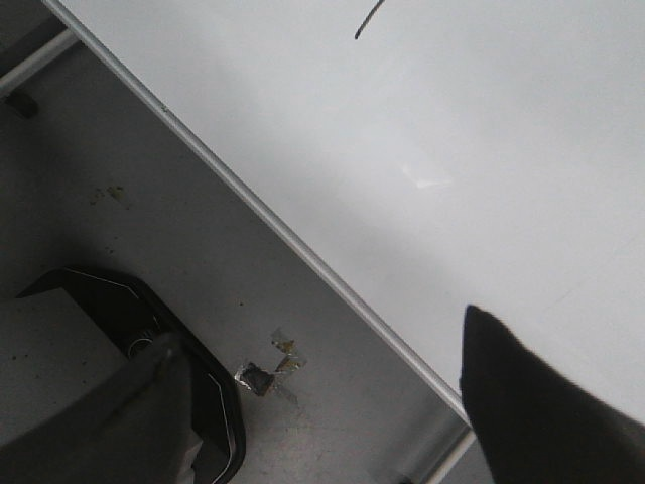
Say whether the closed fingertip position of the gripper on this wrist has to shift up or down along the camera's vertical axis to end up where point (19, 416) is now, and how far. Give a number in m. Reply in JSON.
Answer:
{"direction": "down", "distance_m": 0.187}

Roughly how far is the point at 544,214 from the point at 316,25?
19.9 centimetres

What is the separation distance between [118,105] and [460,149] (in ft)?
3.546

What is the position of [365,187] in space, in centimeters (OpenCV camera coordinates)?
(3.6, -3.4, 39.2)

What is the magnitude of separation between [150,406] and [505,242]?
299 millimetres

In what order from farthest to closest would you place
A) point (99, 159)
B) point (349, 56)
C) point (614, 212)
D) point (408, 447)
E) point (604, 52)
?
point (99, 159) → point (408, 447) → point (349, 56) → point (614, 212) → point (604, 52)

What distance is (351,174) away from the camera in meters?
0.394

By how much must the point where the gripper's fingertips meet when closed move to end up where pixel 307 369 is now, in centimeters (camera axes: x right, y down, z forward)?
(-2.9, 27.4, 97.9)

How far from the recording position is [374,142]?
367mm

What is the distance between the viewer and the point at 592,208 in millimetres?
299

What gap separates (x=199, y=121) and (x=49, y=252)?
2.699ft

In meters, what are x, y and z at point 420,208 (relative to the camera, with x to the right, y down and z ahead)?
(0.076, -0.017, 0.370)

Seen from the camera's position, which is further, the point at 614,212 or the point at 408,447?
the point at 408,447

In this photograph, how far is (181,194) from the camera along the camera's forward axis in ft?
3.835

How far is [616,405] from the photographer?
0.355m

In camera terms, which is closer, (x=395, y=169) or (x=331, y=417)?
(x=395, y=169)

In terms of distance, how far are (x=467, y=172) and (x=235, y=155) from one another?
221 mm

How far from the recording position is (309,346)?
1107 millimetres

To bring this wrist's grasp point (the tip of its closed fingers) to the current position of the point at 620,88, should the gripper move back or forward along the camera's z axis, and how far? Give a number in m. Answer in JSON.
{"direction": "forward", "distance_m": 0.145}

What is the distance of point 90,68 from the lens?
48.22 inches

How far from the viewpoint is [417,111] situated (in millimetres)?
335

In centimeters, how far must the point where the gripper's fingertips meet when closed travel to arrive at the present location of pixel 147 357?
4.2

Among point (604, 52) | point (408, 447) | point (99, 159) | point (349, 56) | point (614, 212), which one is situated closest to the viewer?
point (604, 52)

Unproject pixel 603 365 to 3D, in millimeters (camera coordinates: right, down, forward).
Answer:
(196, 93, 345)

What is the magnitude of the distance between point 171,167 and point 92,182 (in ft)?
0.599

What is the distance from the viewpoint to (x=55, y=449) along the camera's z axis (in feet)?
0.227
